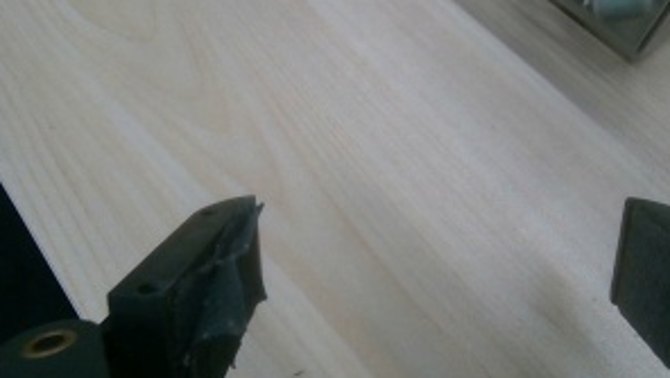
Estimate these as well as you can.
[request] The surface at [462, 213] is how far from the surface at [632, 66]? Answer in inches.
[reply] 2.7in.
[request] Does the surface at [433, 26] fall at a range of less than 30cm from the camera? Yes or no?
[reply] Yes.
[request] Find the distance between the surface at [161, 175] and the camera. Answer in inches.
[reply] 5.9in.
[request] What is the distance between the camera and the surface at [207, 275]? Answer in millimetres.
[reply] 74mm.
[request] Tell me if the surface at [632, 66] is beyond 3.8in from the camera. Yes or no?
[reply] Yes.
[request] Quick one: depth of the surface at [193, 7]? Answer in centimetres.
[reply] 17.0cm.
